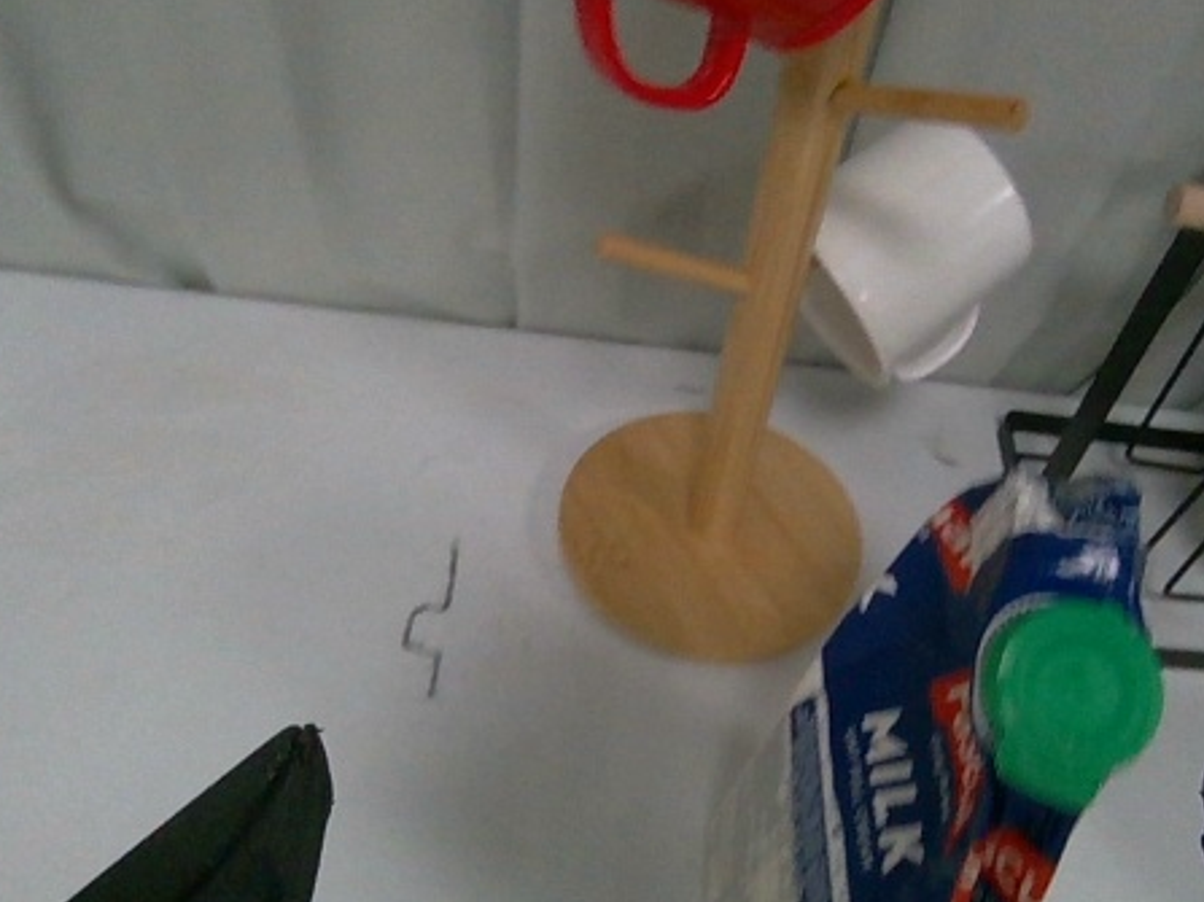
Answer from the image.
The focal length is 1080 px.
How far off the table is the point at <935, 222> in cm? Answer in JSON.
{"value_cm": 15.7}

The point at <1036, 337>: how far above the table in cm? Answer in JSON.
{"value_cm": 4.4}

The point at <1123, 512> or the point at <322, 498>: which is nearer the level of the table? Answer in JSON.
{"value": "point at <322, 498>"}

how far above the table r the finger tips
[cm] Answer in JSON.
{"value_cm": 26.5}

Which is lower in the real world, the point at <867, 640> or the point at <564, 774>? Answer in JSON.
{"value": "point at <564, 774>"}

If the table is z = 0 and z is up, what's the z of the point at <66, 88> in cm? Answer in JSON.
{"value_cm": 11.3}

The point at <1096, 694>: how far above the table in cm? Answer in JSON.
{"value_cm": 20.2}

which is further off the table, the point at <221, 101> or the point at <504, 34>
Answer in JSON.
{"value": "point at <504, 34>"}

